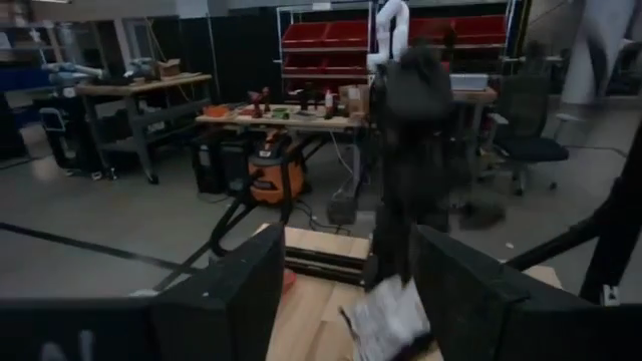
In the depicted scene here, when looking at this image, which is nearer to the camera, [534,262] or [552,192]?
[534,262]

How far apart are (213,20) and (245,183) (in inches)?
107.16

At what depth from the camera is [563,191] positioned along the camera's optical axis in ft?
10.16

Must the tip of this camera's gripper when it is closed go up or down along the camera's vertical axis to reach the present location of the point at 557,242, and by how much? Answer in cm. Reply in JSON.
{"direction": "down", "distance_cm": 8.2}

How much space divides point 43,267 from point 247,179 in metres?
1.53

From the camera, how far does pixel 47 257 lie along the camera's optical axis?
227.8 centimetres

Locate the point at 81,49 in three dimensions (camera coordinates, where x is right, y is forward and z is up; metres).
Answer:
(-2.928, 3.894, 1.627)

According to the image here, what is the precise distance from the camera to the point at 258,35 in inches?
169.61

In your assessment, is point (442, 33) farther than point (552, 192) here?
Yes

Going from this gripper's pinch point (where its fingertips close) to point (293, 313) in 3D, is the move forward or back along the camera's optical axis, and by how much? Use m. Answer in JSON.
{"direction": "forward", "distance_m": 0.551}

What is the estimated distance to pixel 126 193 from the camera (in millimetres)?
3229

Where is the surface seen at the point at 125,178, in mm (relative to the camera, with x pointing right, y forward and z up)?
(-2197, 3591, 52)

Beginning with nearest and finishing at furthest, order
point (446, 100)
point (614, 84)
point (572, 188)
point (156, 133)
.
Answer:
point (446, 100), point (572, 188), point (156, 133), point (614, 84)

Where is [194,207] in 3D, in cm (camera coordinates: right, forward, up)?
(-116.6, 292.8, -21.2)

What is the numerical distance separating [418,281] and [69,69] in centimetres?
459.9

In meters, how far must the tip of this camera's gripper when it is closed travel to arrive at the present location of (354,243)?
0.78

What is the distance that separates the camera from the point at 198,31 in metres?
4.30

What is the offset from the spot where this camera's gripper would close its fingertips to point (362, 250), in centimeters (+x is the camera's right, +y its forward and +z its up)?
(9.3, 73.6, -15.4)

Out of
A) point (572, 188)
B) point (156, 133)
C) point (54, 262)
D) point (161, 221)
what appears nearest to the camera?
point (54, 262)

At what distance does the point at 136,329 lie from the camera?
0.03 metres

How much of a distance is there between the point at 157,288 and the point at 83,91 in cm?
247.6

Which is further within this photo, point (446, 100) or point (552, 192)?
point (552, 192)

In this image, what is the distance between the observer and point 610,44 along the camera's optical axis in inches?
171.51

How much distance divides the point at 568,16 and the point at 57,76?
6206 millimetres

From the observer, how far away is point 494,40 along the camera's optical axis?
150.64 inches

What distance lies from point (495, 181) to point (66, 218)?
408.2 cm

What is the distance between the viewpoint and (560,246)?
551 mm
